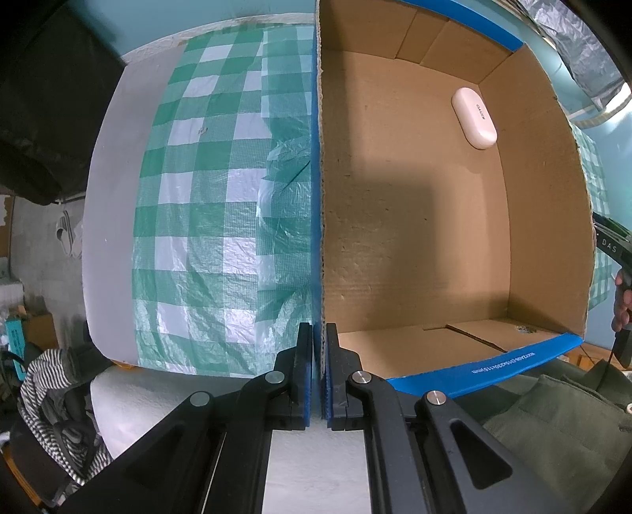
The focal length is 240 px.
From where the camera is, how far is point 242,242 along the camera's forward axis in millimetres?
189

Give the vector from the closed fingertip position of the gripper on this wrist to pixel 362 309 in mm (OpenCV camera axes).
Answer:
(40, 1, 64)

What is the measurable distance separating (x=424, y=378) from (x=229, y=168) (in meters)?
0.206

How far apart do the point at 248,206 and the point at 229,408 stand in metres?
0.157

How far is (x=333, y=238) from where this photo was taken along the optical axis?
0.193 m

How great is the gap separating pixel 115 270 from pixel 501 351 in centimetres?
34.9

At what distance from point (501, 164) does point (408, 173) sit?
0.445ft

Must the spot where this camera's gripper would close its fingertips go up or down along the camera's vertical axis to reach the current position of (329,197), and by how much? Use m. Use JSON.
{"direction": "up", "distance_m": 0.091}

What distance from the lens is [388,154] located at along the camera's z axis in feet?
0.630

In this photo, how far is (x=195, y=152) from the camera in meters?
0.184

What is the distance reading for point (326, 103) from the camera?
0.187 meters

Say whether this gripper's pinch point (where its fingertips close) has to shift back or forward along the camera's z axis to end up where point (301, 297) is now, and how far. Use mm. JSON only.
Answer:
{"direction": "forward", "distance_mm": 61}

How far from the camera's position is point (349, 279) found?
0.194 m

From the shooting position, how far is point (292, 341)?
0.193 meters

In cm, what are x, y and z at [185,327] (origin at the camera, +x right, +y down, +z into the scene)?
(-11.3, 5.4, 18.7)

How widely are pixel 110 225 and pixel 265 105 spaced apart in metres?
0.196

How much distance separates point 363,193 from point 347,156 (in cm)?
3.6

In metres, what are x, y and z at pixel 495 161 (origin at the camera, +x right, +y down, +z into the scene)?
(0.205, -0.118, 0.197)

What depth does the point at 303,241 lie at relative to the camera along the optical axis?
190 millimetres

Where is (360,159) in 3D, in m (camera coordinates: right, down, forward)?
(0.040, -0.092, 0.191)

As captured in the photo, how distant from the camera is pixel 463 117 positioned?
0.590 feet

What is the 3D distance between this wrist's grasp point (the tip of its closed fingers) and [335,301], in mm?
66
